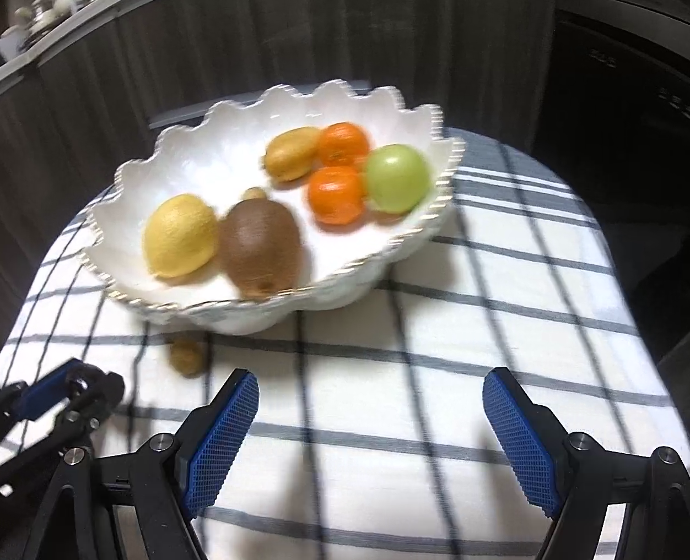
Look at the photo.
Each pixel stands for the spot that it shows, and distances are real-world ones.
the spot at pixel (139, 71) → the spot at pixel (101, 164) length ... 35 cm
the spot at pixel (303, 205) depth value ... 28 cm
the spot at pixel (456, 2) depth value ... 49 cm
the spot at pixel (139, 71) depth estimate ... 61 cm
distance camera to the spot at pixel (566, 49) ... 45 cm
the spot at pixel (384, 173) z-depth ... 21 cm
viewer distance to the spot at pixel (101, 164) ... 81 cm
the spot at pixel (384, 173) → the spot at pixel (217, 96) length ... 70 cm
